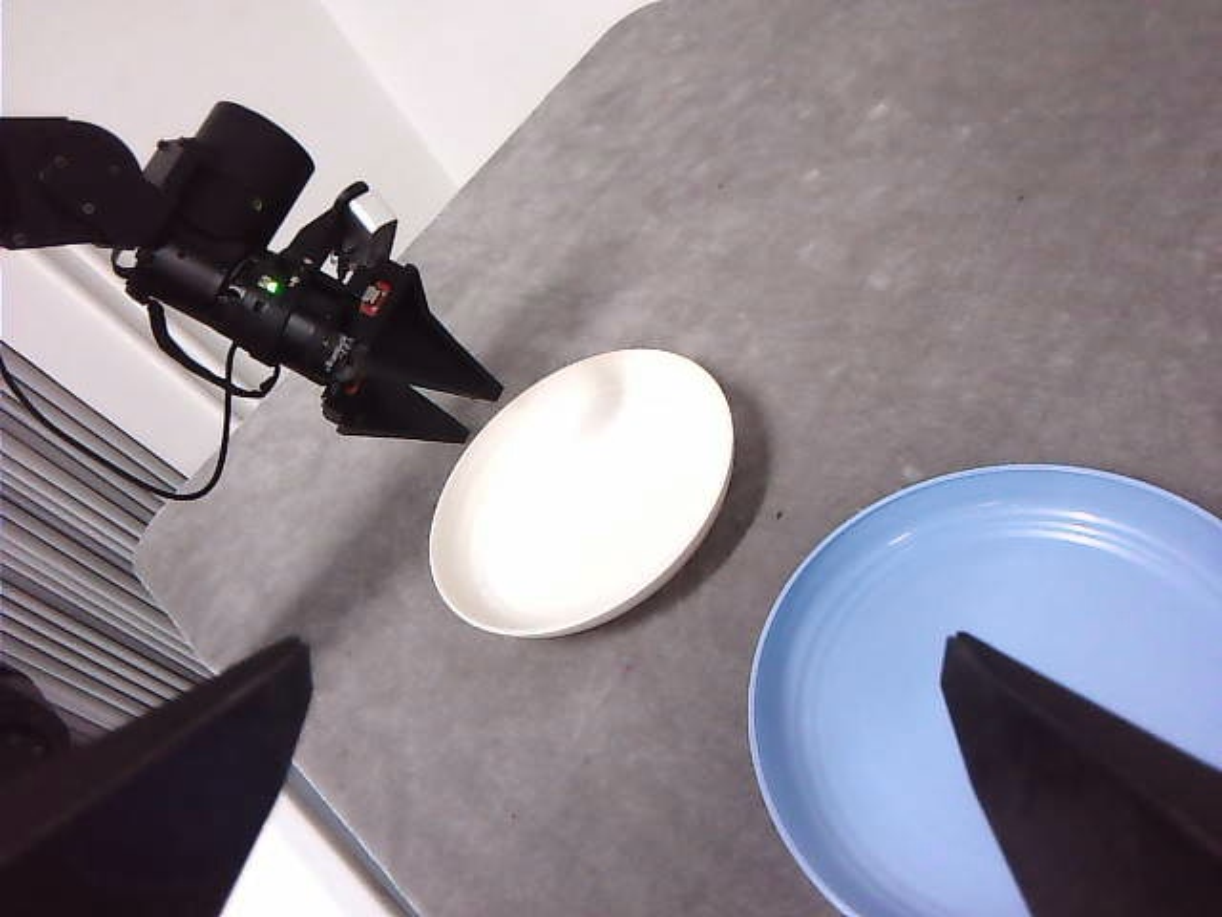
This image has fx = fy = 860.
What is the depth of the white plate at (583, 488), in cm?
47.6
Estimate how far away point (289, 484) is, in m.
0.688
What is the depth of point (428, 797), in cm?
44.2
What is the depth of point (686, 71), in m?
0.777
